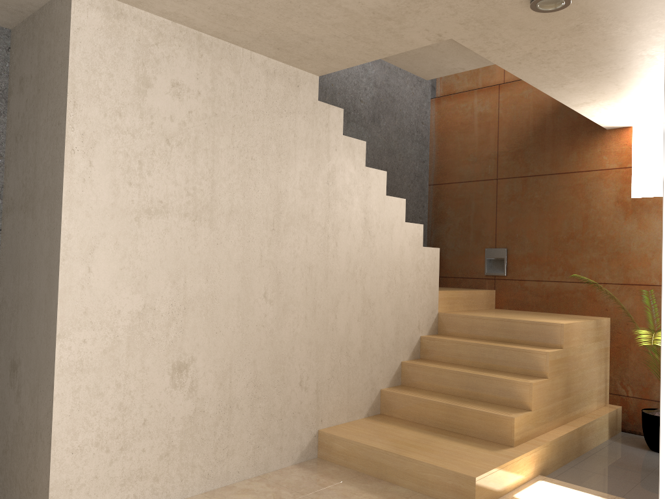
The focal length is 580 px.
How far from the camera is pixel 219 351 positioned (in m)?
3.21

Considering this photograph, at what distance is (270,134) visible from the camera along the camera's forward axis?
3.48 metres

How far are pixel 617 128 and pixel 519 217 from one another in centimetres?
113

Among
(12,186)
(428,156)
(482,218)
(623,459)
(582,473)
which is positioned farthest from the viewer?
(428,156)

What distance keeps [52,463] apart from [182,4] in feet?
7.25

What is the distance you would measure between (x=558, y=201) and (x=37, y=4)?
4.27 meters

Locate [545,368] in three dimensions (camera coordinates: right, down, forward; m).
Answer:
(1.46, 0.81, 3.93)

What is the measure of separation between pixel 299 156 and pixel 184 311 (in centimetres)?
124

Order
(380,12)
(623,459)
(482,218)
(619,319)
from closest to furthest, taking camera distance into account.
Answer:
(380,12)
(623,459)
(619,319)
(482,218)

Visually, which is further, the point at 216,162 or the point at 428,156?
the point at 428,156

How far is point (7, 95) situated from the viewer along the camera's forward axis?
3.15m

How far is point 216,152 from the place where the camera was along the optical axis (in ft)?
10.5

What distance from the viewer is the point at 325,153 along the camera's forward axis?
383 cm

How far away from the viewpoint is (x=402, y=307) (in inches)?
176

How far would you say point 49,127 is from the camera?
2727 mm

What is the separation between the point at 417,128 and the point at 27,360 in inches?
172

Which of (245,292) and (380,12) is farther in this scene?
(245,292)

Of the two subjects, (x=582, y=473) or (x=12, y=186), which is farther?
(x=582, y=473)

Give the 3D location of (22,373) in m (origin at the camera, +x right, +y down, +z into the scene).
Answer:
(-1.52, 0.61, 2.83)

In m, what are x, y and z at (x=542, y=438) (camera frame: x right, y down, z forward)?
(1.37, 1.23, 3.76)

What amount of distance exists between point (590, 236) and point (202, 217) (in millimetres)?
3474

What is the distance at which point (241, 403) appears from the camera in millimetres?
3325

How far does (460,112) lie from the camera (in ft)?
19.4
